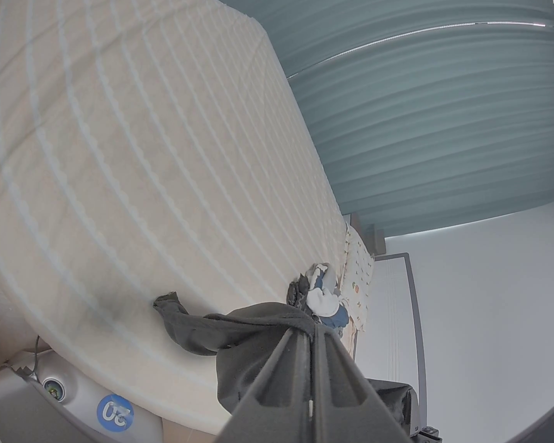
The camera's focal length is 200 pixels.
Query: At what distance from the camera does the spot at (x=133, y=229) appear? Tell me briefly.
Result: 32.4 centimeters.
Query: Give me the direct distance from the spot at (x=409, y=91) to the spot at (x=133, y=229). Tell me briefly.
Result: Roughly 173.4 centimeters.
Query: Identify whichever of the spot at (x=409, y=91) and the spot at (x=386, y=186) lies farther from the camera. Tell me briefly.
Result: Probably the spot at (x=386, y=186).
Query: How far away from the viewer does the spot at (x=328, y=230) sit? Answer in a sentence.
Result: Its depth is about 116.9 centimeters.
Query: Can you see whether the spot at (x=490, y=271) or the spot at (x=158, y=148) is farther from the camera? Answer in a sentence.
Result: The spot at (x=490, y=271) is further away.
Query: How far from the camera would you say the spot at (x=397, y=302) is? Answer in a sentence.
Result: The spot at (x=397, y=302) sits about 119.1 centimeters away.
Query: Could you tell me how far apart the spot at (x=386, y=186) and the spot at (x=490, y=271) really are? Tell me briefly.
Result: ~111.8 centimeters
